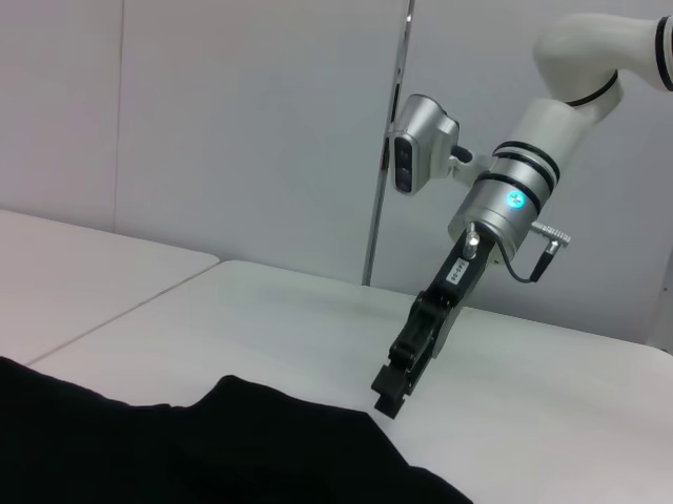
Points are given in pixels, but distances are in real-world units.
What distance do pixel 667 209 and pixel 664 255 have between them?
0.056 metres

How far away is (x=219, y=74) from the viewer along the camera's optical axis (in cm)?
81.6

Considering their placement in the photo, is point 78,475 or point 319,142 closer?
point 78,475

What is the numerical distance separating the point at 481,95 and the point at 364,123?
14.3cm

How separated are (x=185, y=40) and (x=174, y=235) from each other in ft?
0.847

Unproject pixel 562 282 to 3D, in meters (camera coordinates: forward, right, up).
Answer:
(0.798, 0.288, -0.034)

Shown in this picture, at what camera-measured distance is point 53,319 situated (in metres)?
0.602

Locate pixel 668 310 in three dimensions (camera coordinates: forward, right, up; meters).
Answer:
(0.781, 0.409, -0.066)

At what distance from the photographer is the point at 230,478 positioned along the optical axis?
0.382 meters

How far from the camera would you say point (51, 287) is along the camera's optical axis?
678 millimetres

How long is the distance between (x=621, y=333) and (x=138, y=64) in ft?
2.292

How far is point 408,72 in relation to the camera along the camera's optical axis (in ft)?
2.530

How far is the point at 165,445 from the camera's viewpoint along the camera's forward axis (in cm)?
40.7

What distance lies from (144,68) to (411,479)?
644 mm

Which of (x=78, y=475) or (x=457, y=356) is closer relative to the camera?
(x=78, y=475)

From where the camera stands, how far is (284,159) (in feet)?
2.719

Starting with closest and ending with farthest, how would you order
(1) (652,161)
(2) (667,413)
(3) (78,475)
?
(3) (78,475) → (2) (667,413) → (1) (652,161)

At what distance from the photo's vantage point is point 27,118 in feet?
2.907

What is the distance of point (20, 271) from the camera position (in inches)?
27.93

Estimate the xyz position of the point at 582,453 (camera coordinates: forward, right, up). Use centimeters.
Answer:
(49.9, 19.5, -15.3)

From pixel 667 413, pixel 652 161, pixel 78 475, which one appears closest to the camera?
pixel 78 475

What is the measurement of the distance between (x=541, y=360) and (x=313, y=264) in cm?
32.0

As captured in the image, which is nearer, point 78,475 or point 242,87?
point 78,475
